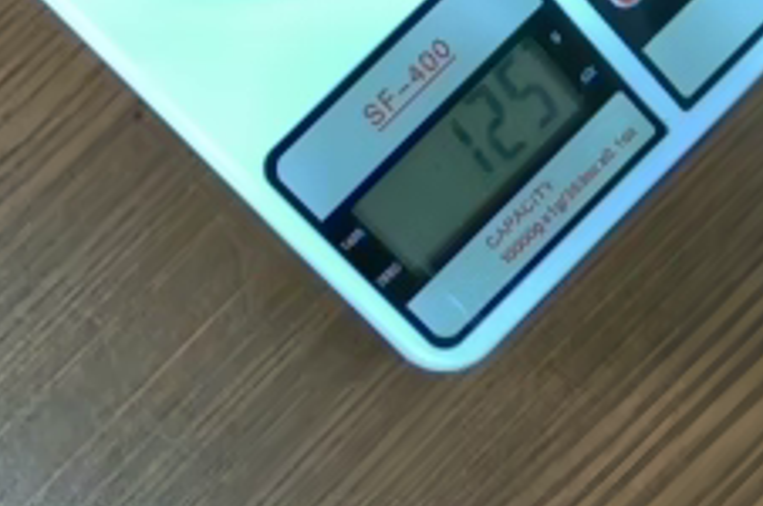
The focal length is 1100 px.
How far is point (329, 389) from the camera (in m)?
0.244
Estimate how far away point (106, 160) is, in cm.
23.6
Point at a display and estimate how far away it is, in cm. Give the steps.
Location: (474, 153)
Edge pixels: (385, 242), (555, 68)
Apparent size = √((555 − 385)² + (242 − 68)²) = 243 px
True size ≈ 5.0 cm
Depth = focal length × true size ÷ apparent size = 1100 × 5.0 ÷ 243 = 22.6 cm
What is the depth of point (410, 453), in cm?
24.7
